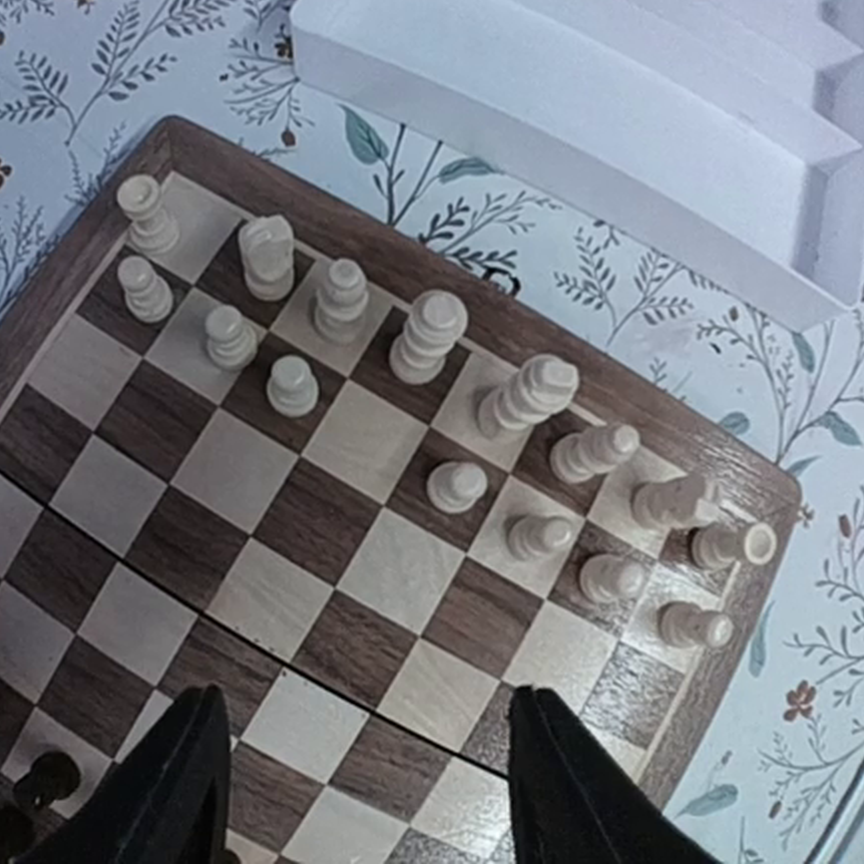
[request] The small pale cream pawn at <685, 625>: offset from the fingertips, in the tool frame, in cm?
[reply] right by 10.3; down by 7.1; forward by 8.0
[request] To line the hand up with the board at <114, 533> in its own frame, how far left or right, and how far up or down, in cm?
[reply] left by 8.0; down by 4.4
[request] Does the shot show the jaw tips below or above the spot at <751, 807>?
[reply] above
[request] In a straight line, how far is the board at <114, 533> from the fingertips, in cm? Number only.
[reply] 13.3
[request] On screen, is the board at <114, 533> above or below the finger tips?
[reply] above
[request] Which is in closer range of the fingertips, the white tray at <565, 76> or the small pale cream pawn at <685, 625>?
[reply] small pale cream pawn
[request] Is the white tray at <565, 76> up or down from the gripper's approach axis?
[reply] up
